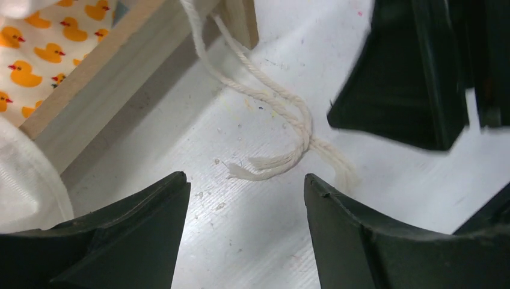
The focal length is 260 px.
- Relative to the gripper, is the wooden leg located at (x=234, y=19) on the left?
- Yes.
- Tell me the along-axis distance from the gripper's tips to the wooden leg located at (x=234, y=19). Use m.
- That'd be 0.165 m.
